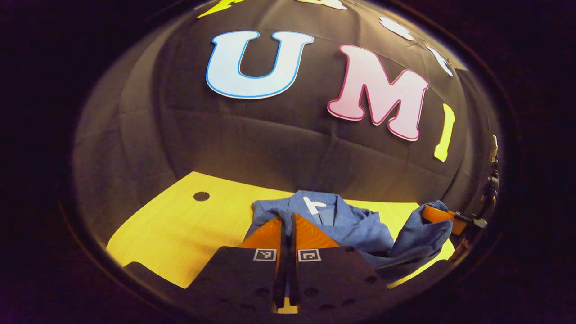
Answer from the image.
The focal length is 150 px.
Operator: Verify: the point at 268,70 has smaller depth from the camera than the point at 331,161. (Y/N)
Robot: Y
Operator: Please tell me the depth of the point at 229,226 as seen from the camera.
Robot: Looks like 290 mm.
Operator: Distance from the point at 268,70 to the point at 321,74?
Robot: The distance is about 149 mm.
